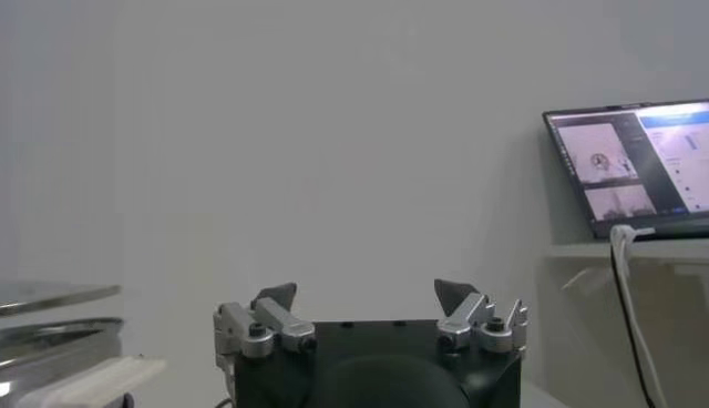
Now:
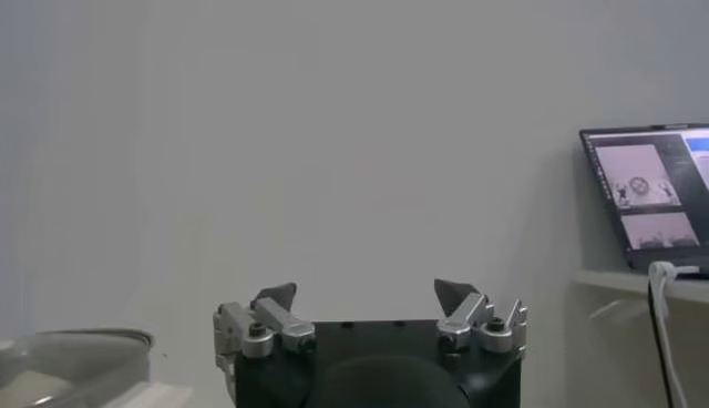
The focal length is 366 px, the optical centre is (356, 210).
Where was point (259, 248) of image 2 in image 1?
[236, 240]
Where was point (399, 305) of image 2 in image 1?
[378, 290]
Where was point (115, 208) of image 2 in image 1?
[85, 207]
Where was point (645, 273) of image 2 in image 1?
[608, 239]
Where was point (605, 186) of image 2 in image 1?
[568, 163]
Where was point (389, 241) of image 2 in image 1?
[365, 226]
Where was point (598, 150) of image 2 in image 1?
[561, 130]
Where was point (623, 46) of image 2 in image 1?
[577, 32]
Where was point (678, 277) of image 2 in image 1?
[637, 239]
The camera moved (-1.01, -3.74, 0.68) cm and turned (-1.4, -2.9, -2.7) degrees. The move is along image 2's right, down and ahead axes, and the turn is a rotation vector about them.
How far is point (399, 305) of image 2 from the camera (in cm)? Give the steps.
Match in image 1: (378, 290)
Lens distortion: small
Corrected for the turn = (378, 290) rotated by (1.4, 2.9, 2.7) degrees = (393, 282)
Disparity in y = 282 - 305 = -23 px
Pixels from centre = 282 - 210 = 72 px
Depth = (focal length * move down - pixels from centre * move ahead) / disparity = (366 * (-3.74) - 72 * 0.68) / (-23) = (-1368.84 - 48.96) / (-23) = -1417.8 / (-23) = 61.6 cm
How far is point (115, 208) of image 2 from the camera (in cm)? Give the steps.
Match in image 1: (85, 207)
Lens distortion: small
Corrected for the turn = (85, 207) rotated by (1.4, 2.9, 2.7) degrees = (113, 186)
Disparity in y = 186 - 208 = -22 px
Pixels from centre = 186 - 210 = -24 px
Depth = (focal length * move down - pixels from centre * move ahead) / disparity = (366 * (-3.74) - (-24) * 0.68) / (-22) = (-1368.84 - (-16.32)) / (-22) = -1352.52 / (-22) = 61.5 cm
